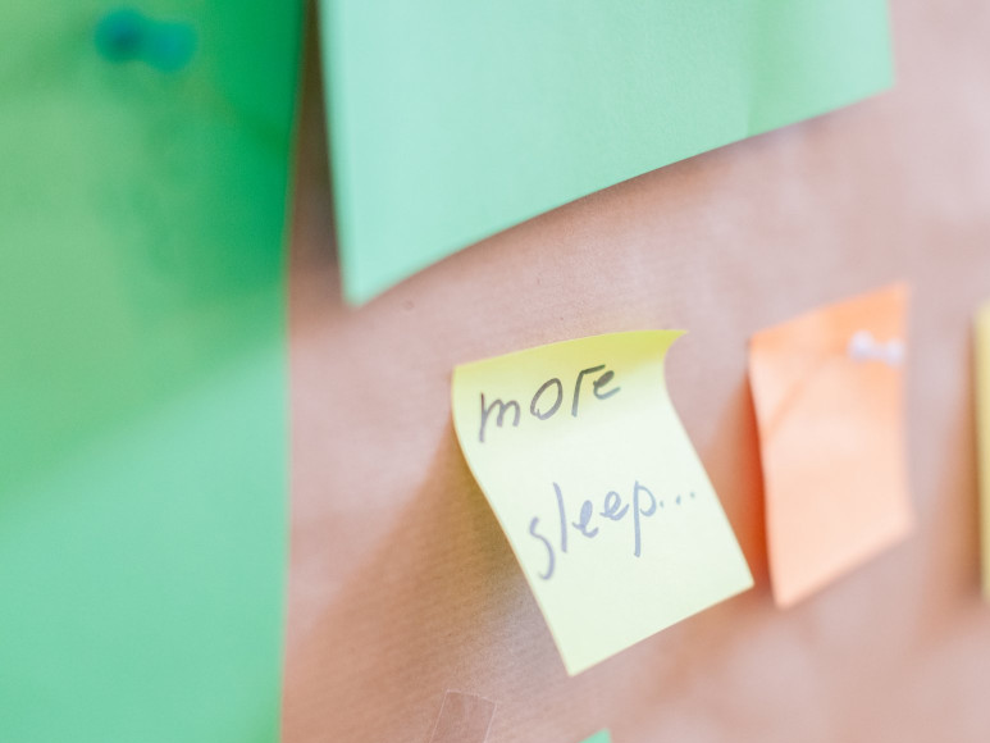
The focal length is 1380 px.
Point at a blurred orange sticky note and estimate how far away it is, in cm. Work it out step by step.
Position in the image: (833, 438)
Edge pixels: (815, 591), (843, 302)
Apparent size = sqrt((843 - 815)^2 + (591 - 302)^2) = 290 px
Actual size: about 5.9 cm
Depth = focal length * actual size / apparent size = 1380 * 5.9 / 290 = 28.1 cm
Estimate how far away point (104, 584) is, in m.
0.20
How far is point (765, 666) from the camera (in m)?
0.28
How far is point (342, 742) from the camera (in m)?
0.22
